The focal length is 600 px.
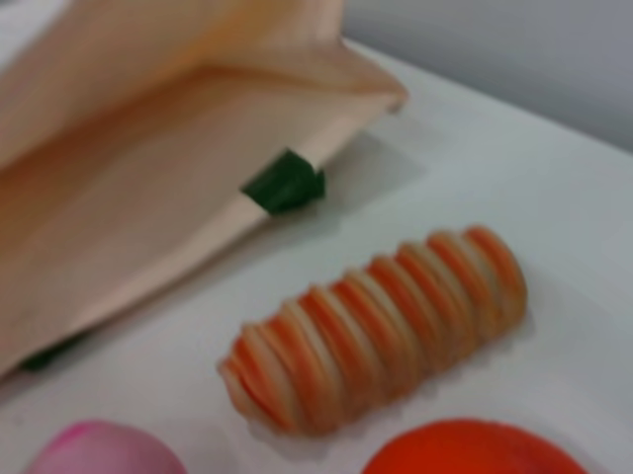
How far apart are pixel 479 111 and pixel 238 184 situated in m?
0.177

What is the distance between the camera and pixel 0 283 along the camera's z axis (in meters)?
0.341

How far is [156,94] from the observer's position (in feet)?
1.514

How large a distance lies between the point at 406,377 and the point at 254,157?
0.196 m

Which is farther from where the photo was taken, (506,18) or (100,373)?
(506,18)

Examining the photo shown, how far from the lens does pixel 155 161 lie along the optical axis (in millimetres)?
407

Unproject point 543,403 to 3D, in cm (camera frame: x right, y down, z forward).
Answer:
(9.2, 6.9, 25.2)

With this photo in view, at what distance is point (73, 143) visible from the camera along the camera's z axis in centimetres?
43.2

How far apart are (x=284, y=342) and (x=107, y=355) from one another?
111 mm

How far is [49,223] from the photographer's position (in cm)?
37.4

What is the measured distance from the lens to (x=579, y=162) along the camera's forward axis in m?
0.364

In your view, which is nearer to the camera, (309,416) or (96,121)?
(309,416)

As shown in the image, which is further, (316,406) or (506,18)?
(506,18)

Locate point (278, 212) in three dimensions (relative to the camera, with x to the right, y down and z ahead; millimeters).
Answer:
(-27, -15, 355)

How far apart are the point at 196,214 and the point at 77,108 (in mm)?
136

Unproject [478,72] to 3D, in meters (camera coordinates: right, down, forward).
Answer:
(0.122, -0.131, 0.475)

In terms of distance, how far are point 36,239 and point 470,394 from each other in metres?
0.268

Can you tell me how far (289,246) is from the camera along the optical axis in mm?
345

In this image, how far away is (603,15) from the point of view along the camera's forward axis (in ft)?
1.236

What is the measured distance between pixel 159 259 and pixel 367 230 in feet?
0.392

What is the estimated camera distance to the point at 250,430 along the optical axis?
0.860ft
